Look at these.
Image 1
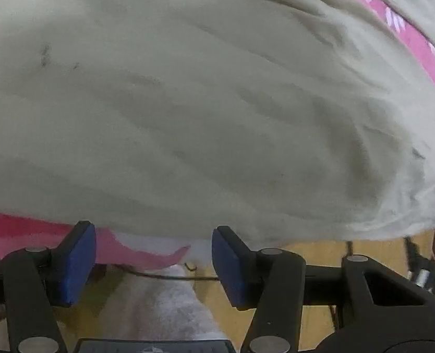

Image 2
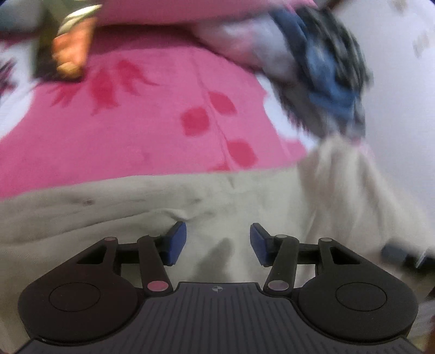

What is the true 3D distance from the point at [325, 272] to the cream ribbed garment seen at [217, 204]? 11.9cm
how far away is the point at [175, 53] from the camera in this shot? 28.3cm
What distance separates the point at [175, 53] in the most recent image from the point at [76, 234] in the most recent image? 30.1cm
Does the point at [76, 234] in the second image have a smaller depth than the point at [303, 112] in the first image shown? Yes
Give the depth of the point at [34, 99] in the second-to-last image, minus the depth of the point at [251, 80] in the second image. -21.4cm
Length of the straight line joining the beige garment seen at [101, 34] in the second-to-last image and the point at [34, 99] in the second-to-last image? 4.7cm
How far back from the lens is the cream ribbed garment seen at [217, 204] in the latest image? 17.4cm
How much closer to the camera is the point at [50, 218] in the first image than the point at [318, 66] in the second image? 15.0cm
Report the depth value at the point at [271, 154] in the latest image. 30.2cm
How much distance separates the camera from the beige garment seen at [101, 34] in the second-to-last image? 17.5cm
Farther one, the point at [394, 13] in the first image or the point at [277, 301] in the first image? The point at [394, 13] in the first image
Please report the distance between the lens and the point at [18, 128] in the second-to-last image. 15.2cm
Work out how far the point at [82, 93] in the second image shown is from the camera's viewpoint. 17.6cm
